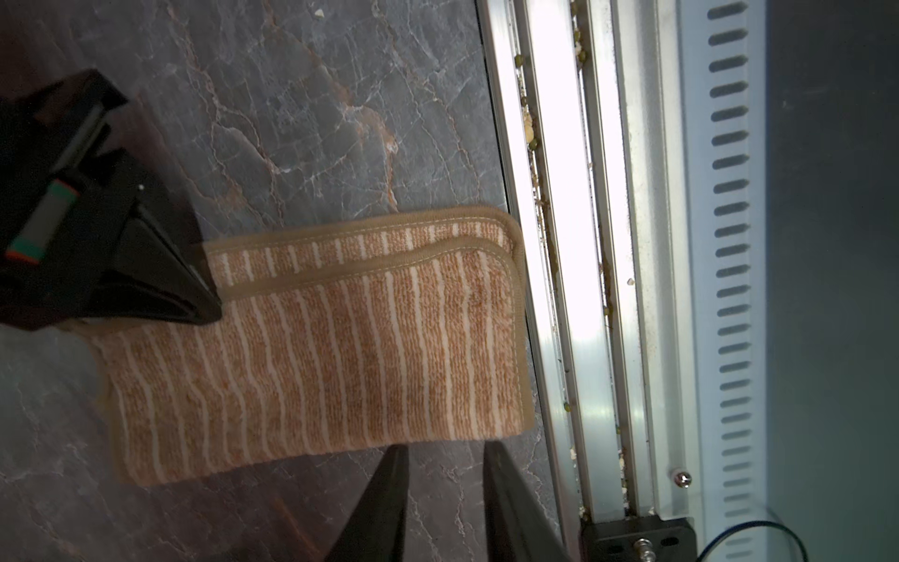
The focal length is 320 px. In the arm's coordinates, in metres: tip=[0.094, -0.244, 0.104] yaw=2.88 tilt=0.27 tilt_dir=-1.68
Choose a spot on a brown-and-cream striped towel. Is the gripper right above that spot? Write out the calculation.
Brown-and-cream striped towel: at (363, 346)
Spot straight below the gripper: (453, 335)
Error right in the image ≈ -0.053 m
Error up in the image ≈ -0.006 m
Image right, in the arm's axes = (cos(yaw), sin(yaw)) = (cos(2.88), sin(2.88)) = (-0.966, 0.259)
Image up, in the arm's axes = (-sin(yaw), cos(yaw)) = (-0.259, -0.966)
Move = error right × image right + error up × image up = -0.053 × (-0.966, 0.259) + (-0.006) × (-0.259, -0.966) = (0.053, -0.008) m
New position = tip + move = (0.094, -0.244) + (0.053, -0.008) = (0.147, -0.252) m
Length of the move = √(0.053² + (-0.008)²) = 0.054 m
Lined up (within 0.02 m)? 0.054 ≥ 0.02, so no
